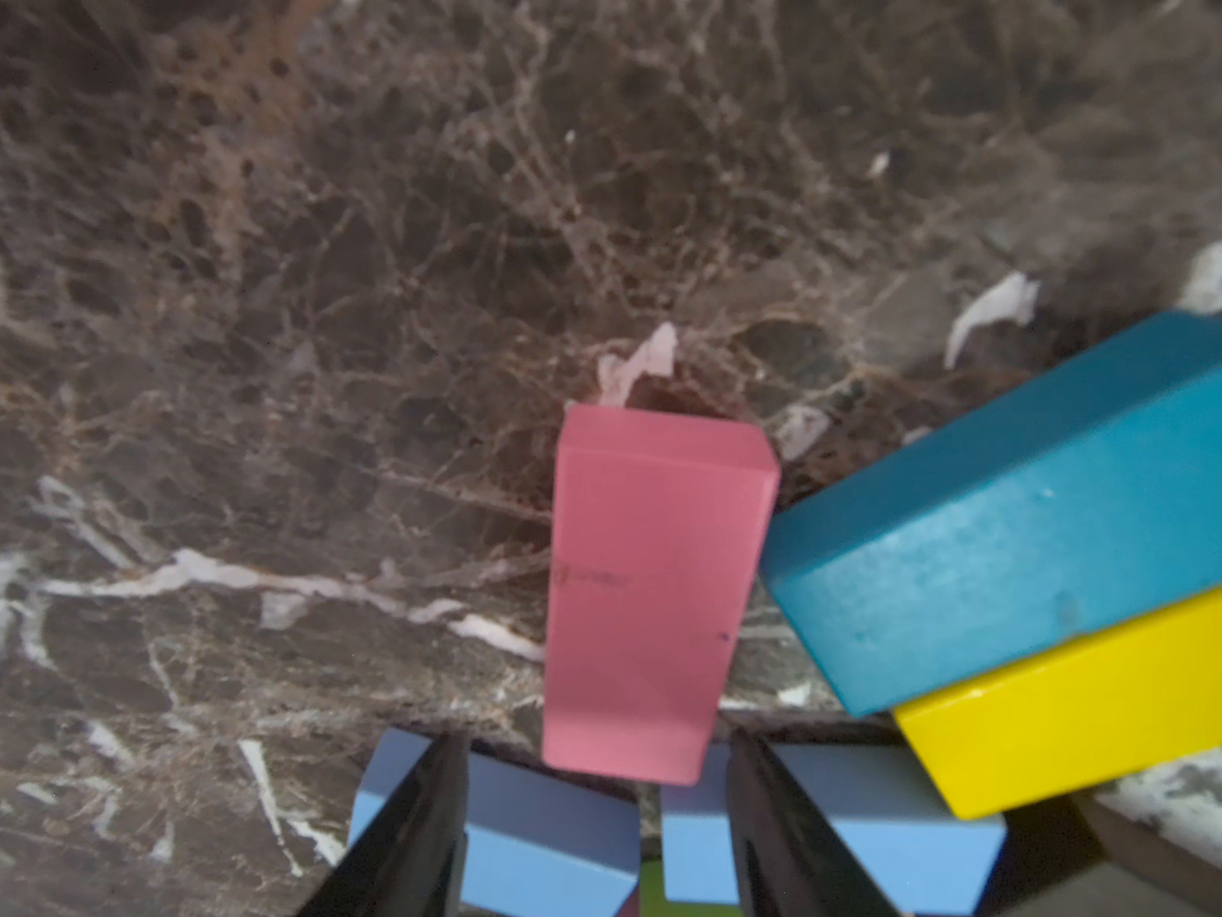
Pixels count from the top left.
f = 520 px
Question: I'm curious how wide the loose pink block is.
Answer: About 1 inch.

